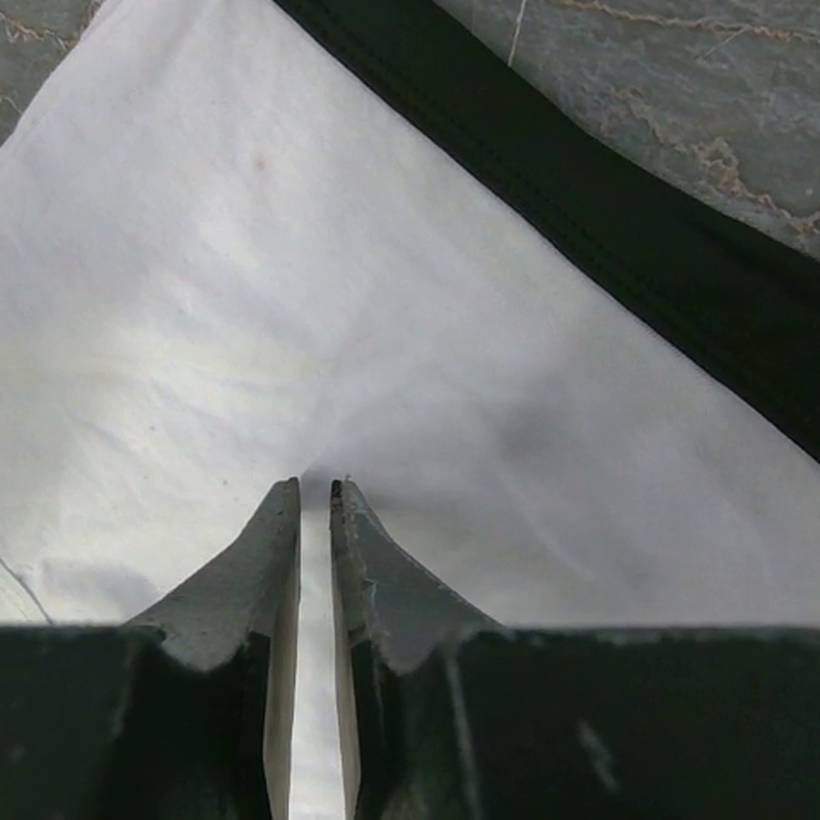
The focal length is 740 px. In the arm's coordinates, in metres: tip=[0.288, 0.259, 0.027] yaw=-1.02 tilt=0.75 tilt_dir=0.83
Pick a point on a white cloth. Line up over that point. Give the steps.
White cloth: pixel (222, 299)
Where the gripper would land: (329, 479)
Gap right in the picture ≈ -0.024 m
Gap up in the picture ≈ 0.039 m
Picture right, in the arm's axes = (cos(yaw), sin(yaw)) = (cos(-1.02), sin(-1.02)) = (0.523, -0.852)
Picture up, in the arm's axes = (-sin(yaw), cos(yaw)) = (0.852, 0.523)
Move = gap right · picture right + gap up · picture up = -0.024 · (0.523, -0.852) + 0.039 · (0.852, 0.523) = (0.021, 0.041) m
Target = tip + move = (0.288, 0.259) + (0.021, 0.041) = (0.309, 0.300) m
Distance to move = √(0.021² + 0.041²) = 0.046 m
Lined up to begin with (within 0.02 m)? 0.046 ≥ 0.02, so no
